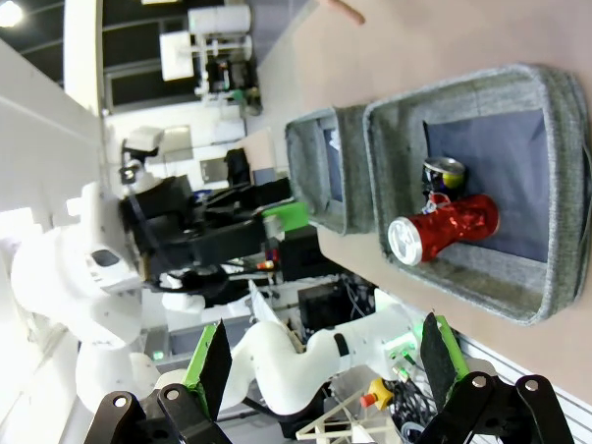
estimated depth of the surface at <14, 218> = 2.091 m.
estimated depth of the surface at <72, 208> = 3.467 m.
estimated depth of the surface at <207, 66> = 4.364 m.
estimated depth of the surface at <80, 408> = 2.330 m.
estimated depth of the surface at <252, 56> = 4.507 m.
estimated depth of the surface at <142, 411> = 0.094 m.
